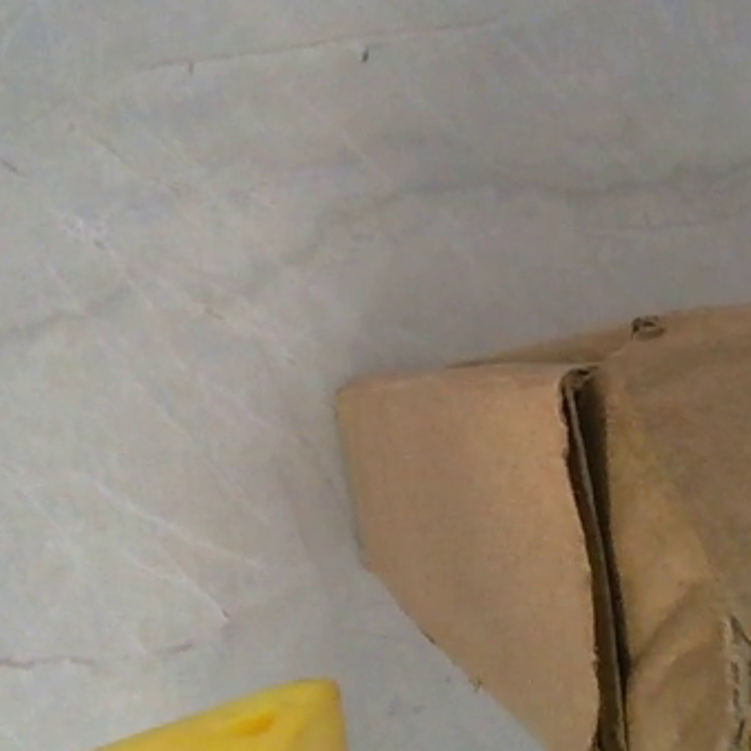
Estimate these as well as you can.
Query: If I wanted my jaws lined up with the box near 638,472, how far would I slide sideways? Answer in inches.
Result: It's 0.5 inches to the right.
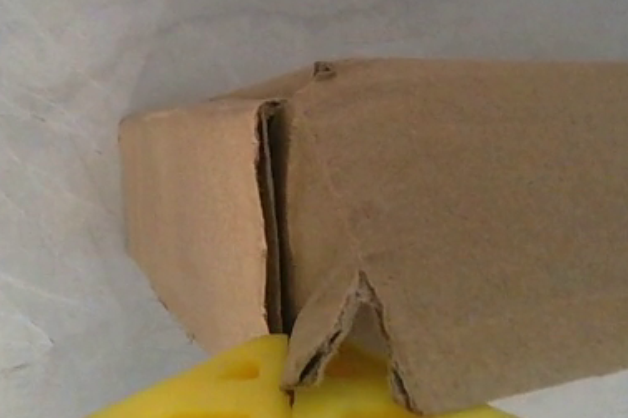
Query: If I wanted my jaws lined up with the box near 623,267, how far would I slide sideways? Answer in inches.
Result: It's 1.8 inches to the right.
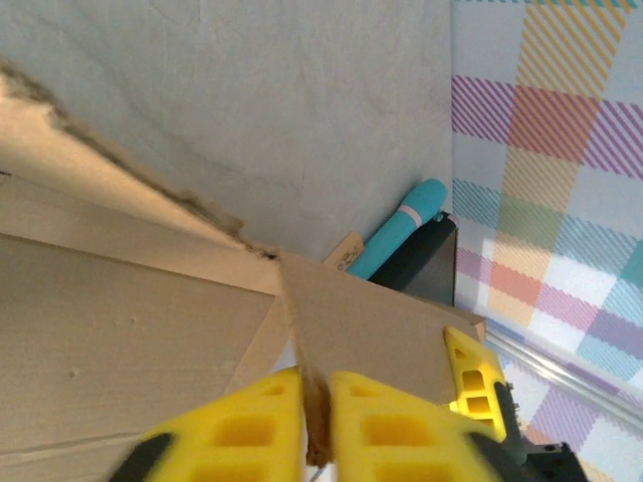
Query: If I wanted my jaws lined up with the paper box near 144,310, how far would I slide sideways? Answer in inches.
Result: It's 5.3 inches to the left.
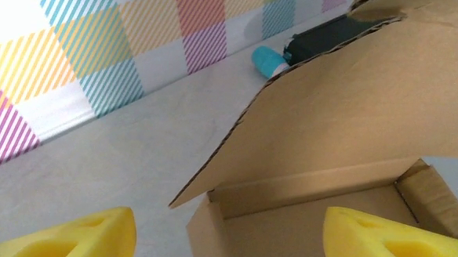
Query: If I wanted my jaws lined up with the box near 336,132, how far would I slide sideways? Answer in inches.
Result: It's 2.5 inches to the right.
